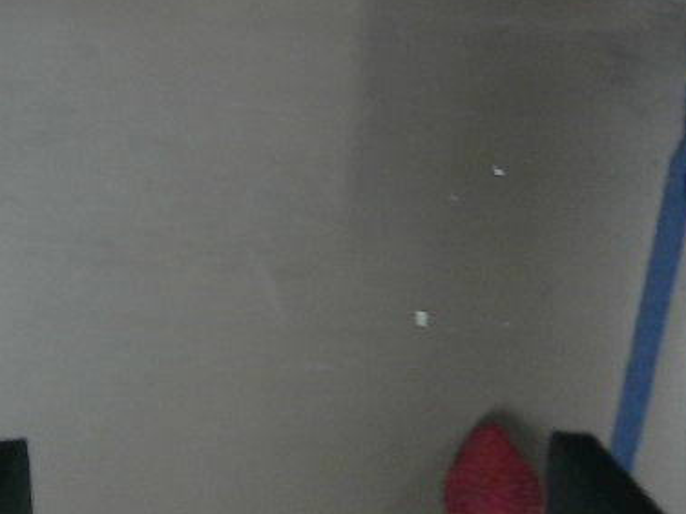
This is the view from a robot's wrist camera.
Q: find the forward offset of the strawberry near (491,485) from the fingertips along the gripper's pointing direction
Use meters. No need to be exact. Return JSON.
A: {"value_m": 0.10}
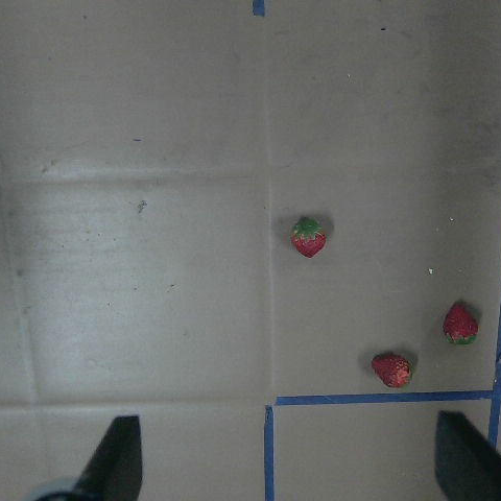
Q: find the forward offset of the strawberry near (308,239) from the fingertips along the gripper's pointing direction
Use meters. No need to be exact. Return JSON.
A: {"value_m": 0.29}
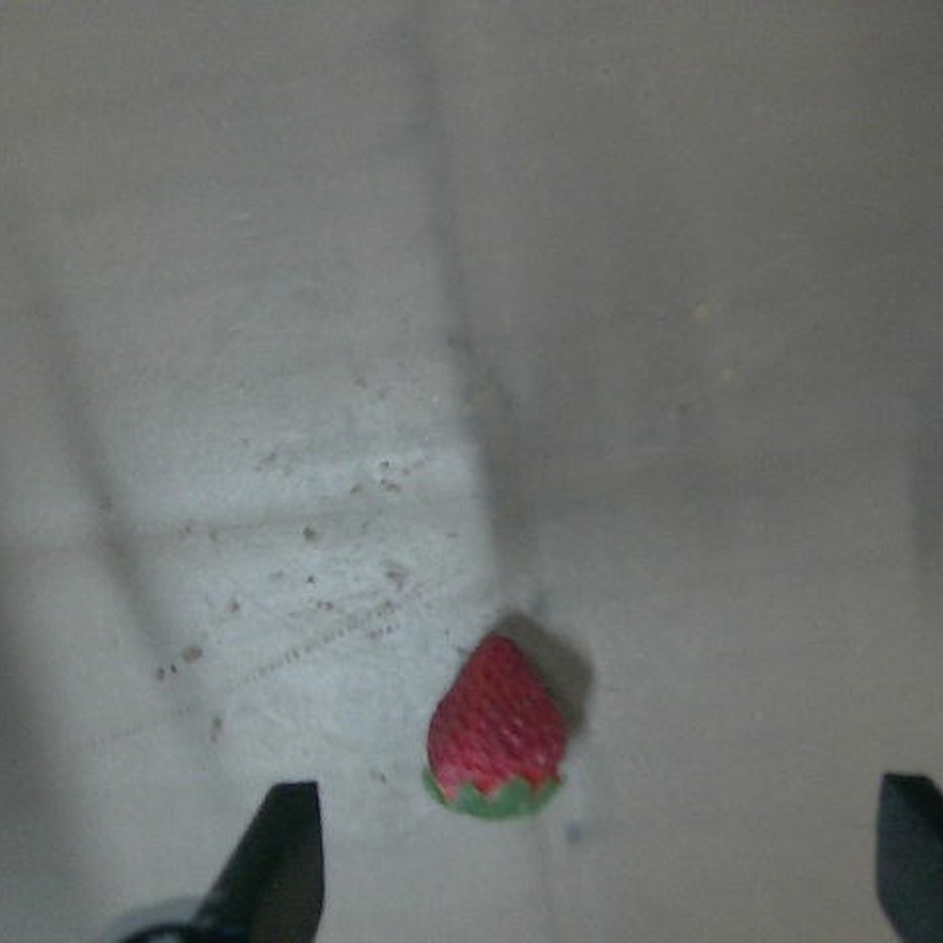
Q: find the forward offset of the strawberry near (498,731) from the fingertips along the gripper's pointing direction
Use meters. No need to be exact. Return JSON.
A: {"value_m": 0.03}
